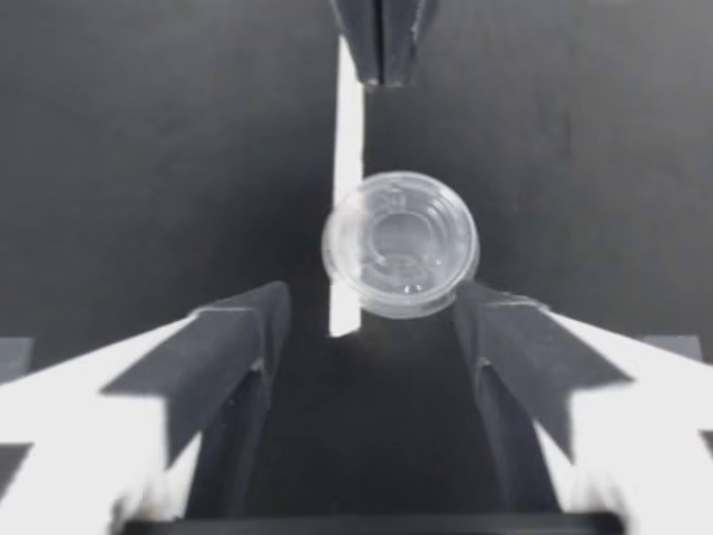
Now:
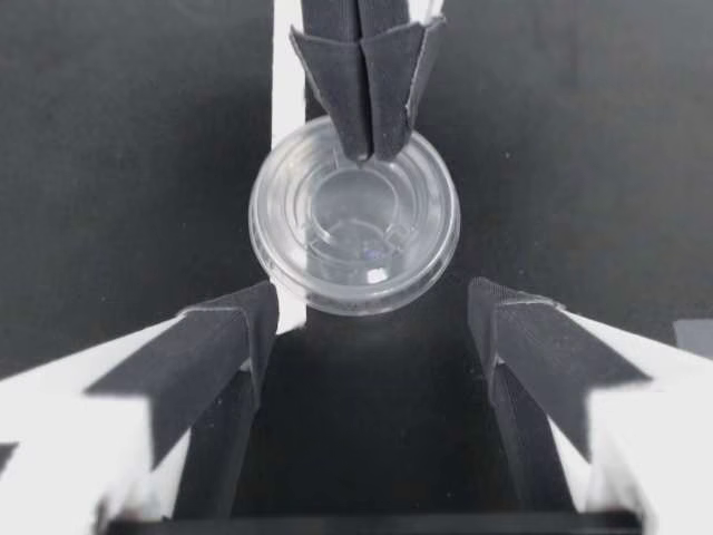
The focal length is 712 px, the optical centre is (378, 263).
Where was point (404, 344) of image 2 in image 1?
[436, 349]
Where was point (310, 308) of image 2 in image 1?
[363, 319]
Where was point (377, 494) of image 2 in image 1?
[414, 461]
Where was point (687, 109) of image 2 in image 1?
[657, 175]
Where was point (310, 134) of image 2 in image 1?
[367, 188]
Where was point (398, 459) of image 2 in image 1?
[430, 435]
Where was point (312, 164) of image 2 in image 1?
[371, 208]
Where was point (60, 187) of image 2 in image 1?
[173, 225]
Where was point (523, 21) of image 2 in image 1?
[528, 106]
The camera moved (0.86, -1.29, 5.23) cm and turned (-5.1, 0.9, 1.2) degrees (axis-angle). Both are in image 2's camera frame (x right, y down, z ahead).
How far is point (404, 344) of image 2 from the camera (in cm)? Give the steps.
Match in image 1: (436, 349)
Lens distortion: small
Corrected for the turn = (436, 349) rotated by (5.1, -0.9, -1.2) degrees = (426, 284)
Shift in y = 284 - 344 = -60 px
Pixels from centre = 284 - 263 = 21 px
Depth = (focal length · move down - pixels from centre · move ahead) / shift = (712 · (-1.29) - 21 · 5.23) / (-60) = (-918.48 - 109.83) / (-60) = -1028.31 / (-60) = 17.1 cm
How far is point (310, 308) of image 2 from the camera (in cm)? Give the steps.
Match in image 1: (363, 319)
Lens distortion: small
Corrected for the turn = (363, 319) rotated by (5.1, -0.9, -1.2) degrees = (352, 256)
Shift in y = 256 - 308 = -52 px
Pixels from centre = 256 - 263 = -7 px
Depth = (focal length · move down - pixels from centre · move ahead) / shift = (712 · (-1.29) - (-7) · 5.23) / (-52) = (-918.48 - (-36.61)) / (-52) = -881.87 / (-52) = 17.0 cm
